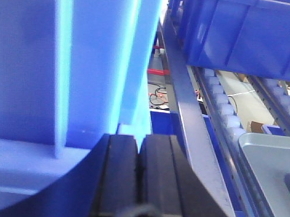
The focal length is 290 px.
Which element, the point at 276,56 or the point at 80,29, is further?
the point at 276,56

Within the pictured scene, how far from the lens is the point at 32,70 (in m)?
0.126

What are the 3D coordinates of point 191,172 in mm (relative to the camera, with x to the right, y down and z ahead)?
(14, 20, 92)

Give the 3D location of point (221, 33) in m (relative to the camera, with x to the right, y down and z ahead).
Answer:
(0.158, -0.157, 0.608)

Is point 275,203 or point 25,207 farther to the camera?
point 275,203

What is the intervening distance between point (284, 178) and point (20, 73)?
1.393 feet

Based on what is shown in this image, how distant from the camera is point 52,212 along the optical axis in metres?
0.066

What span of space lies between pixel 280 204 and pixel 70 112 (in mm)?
347

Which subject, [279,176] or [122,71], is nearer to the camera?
[122,71]

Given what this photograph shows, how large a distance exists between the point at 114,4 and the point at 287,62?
2.050 ft

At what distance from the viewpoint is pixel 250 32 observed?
2.003ft

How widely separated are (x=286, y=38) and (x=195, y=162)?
0.394 metres

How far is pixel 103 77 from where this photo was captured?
130 mm

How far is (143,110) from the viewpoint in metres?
0.184

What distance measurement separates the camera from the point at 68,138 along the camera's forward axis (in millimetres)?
148

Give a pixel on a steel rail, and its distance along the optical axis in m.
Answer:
(187, 112), 0.498 m

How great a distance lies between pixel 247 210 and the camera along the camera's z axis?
368mm

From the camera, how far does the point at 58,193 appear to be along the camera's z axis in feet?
0.244

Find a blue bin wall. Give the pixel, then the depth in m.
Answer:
(10,52), 0.122 m
